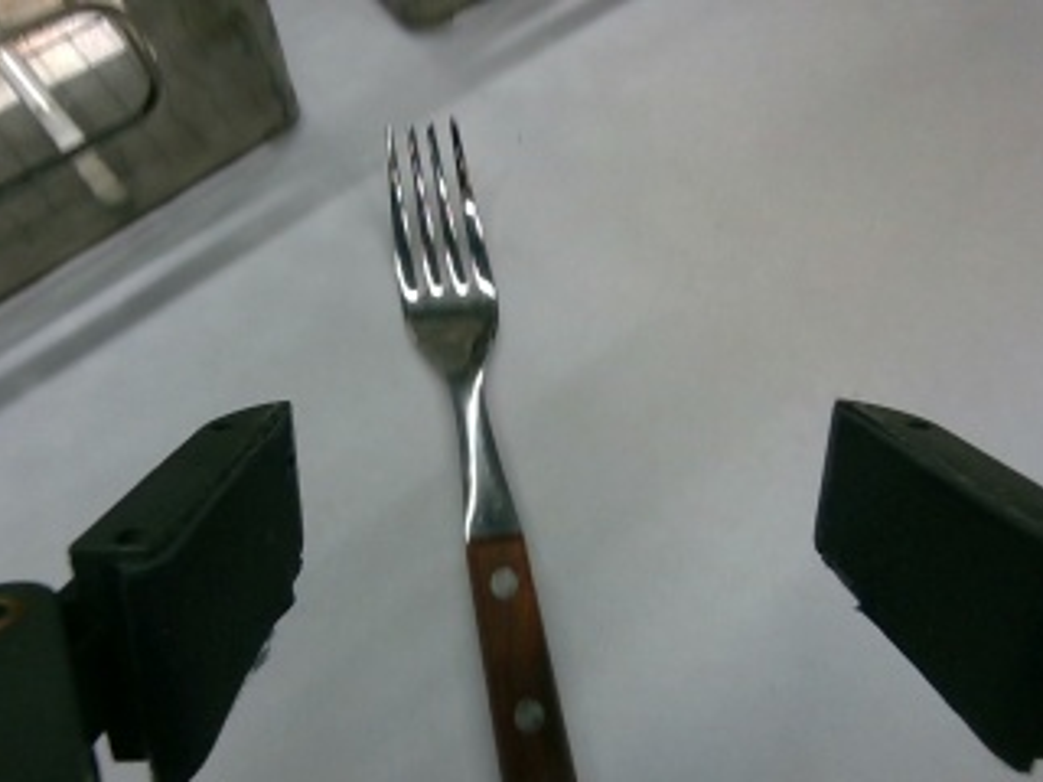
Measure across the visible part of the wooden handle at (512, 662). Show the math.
Actual size ~ 1.3 cm
Edges: (486, 668), (550, 655)
Apparent size = sqrt((550 - 486)**2 + (668 - 655)**2) = 65 px
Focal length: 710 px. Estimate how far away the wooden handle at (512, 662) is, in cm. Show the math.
Distance from the camera = focal length * actual size / apparent size = 710 * 1.3 / 65 = 14.2 cm
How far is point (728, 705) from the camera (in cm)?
15.2
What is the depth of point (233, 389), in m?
0.173
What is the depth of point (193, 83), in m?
0.165
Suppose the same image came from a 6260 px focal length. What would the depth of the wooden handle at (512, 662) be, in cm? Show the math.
Distance from the camera = focal length * actual size / apparent size = 6260 * 1.3 / 65 = 125.2 cm
